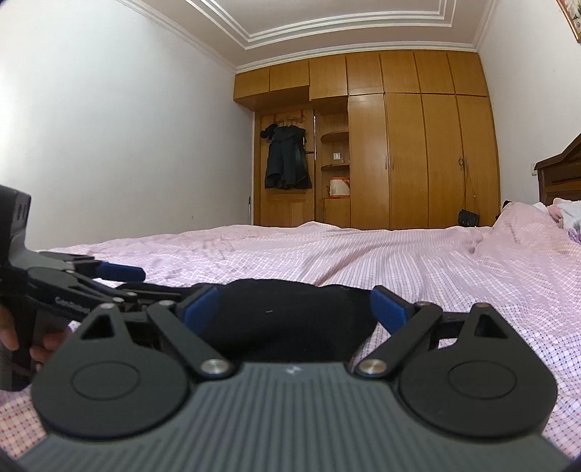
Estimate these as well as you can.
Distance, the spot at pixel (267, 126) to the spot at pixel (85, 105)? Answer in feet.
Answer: 9.0 ft or so.
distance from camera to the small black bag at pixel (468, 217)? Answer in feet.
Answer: Close to 7.7 ft.
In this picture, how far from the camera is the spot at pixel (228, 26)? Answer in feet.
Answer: 7.7 ft.
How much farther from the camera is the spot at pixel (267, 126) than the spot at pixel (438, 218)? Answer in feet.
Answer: About 4.4 ft.
